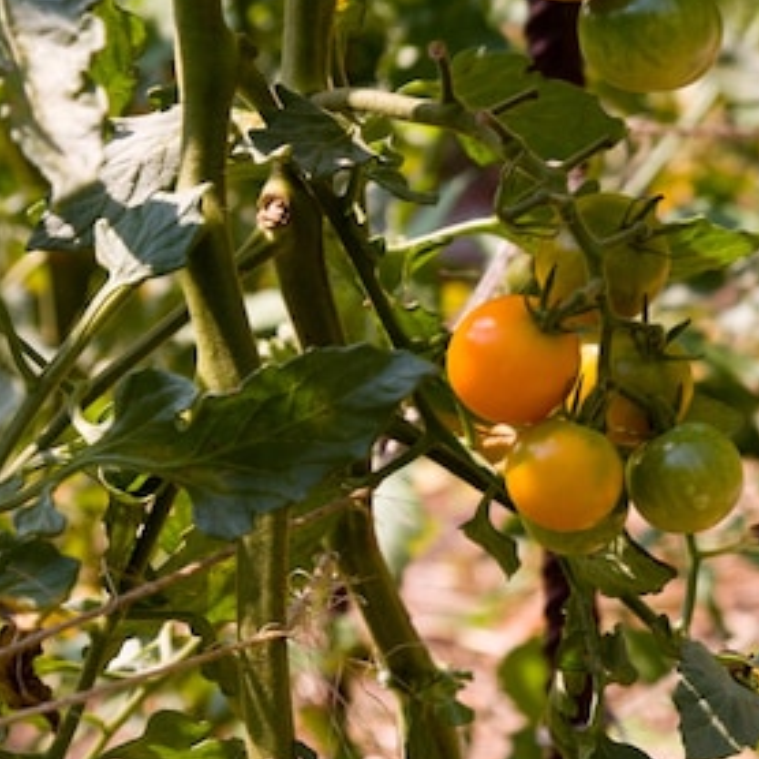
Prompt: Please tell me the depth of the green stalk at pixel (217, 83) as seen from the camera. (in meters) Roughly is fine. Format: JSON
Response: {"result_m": 0.84}

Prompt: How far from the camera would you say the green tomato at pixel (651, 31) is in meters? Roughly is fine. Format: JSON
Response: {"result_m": 0.85}

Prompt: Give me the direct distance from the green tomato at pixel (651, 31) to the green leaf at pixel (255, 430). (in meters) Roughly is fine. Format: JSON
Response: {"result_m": 0.15}

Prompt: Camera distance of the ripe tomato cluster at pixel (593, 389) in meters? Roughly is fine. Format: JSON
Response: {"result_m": 0.86}

